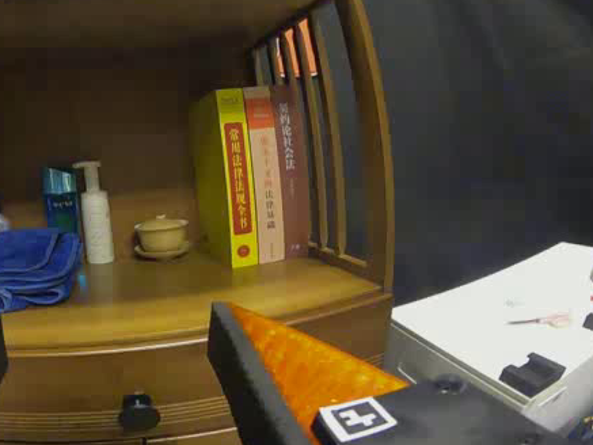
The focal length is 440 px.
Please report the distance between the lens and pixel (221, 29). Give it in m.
0.574 meters

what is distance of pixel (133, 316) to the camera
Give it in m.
0.446 meters

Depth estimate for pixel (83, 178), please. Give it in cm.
65.4 centimeters

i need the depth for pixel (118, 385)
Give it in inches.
14.8 inches

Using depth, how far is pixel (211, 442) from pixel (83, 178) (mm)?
508 millimeters

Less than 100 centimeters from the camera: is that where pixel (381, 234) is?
Yes

